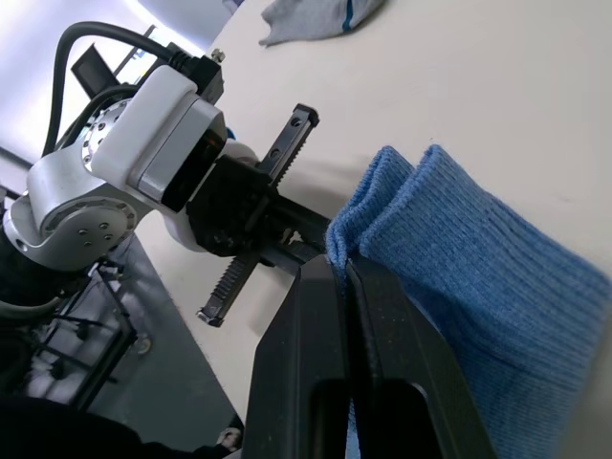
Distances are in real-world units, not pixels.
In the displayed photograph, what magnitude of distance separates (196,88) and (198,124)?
0.014 metres

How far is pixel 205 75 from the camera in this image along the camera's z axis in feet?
0.475

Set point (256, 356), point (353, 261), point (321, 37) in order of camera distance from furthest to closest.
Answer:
point (321, 37)
point (353, 261)
point (256, 356)

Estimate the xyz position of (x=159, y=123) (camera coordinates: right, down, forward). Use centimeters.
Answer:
(-5.1, -3.7, 13.0)

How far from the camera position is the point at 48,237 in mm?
207

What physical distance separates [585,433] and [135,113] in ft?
0.568

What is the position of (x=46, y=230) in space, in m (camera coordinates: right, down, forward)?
(-0.143, 0.002, 0.204)

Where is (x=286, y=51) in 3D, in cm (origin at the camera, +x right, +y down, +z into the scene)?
(-2.1, -19.5, 40.8)

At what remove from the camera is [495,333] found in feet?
0.327

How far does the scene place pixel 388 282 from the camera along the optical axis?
77mm

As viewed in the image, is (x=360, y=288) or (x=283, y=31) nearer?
(x=360, y=288)

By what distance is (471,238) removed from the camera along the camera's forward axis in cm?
10.1

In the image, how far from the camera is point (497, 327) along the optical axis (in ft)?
0.325

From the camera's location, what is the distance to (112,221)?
0.714 ft

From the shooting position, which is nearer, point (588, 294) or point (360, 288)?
point (360, 288)

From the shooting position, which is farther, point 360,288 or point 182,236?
point 182,236

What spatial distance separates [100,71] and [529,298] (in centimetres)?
24.8

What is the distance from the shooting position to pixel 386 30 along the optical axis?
0.295m

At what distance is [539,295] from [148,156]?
0.132 m

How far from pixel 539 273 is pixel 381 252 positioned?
0.047m

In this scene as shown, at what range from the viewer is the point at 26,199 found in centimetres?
22.1

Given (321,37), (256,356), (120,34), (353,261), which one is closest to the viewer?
(256,356)

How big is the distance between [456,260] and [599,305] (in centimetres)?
4.4
